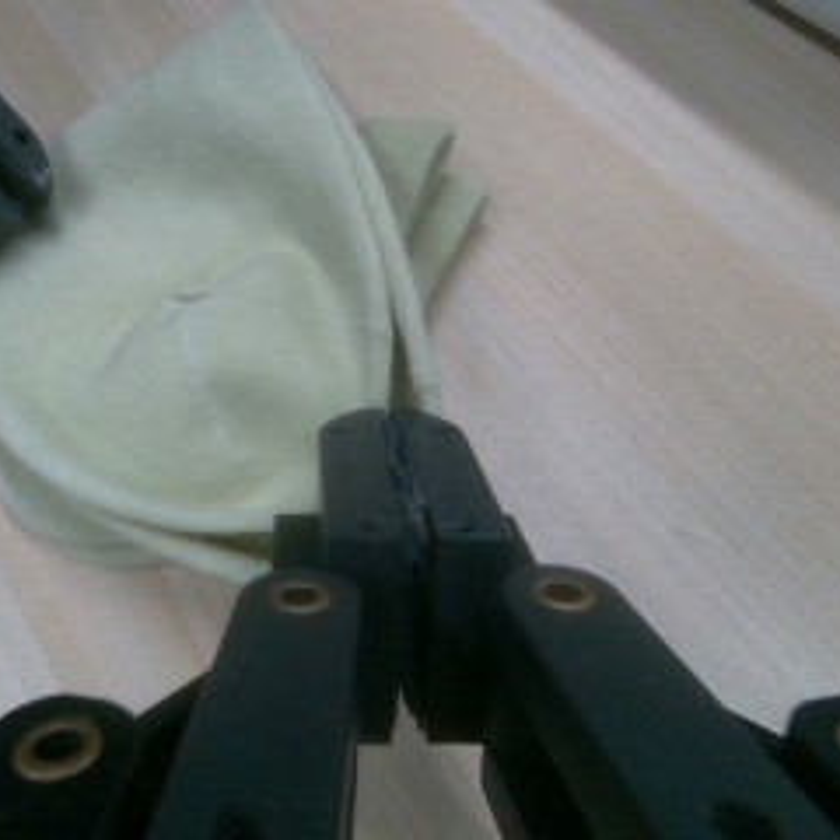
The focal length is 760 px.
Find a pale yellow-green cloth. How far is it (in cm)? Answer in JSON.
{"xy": [194, 320], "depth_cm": 10.1}
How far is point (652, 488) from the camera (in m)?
0.120
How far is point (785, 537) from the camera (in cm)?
11.4
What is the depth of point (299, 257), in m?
0.108
